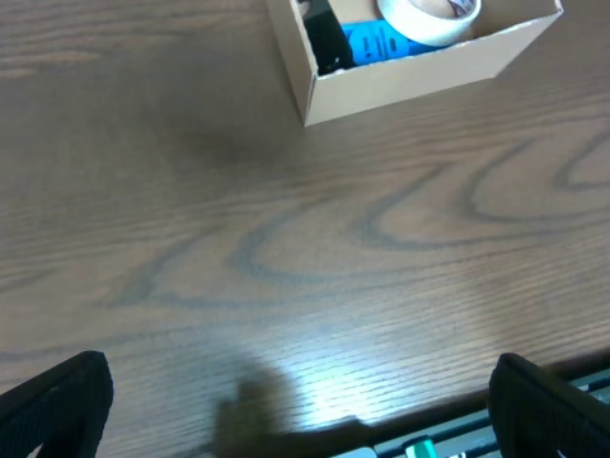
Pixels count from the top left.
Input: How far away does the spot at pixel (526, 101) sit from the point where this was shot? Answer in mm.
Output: 391 millimetres
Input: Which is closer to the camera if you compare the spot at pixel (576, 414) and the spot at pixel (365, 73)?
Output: The spot at pixel (576, 414)
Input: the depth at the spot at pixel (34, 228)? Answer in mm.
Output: 345 millimetres
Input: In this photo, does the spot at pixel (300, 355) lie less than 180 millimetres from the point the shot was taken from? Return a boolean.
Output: False
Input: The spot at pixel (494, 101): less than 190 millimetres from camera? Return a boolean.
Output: False
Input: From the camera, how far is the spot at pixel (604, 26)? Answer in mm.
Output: 407 millimetres
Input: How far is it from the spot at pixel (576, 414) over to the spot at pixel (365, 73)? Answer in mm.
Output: 257 millimetres
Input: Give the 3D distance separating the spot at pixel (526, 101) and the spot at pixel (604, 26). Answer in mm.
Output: 117 millimetres
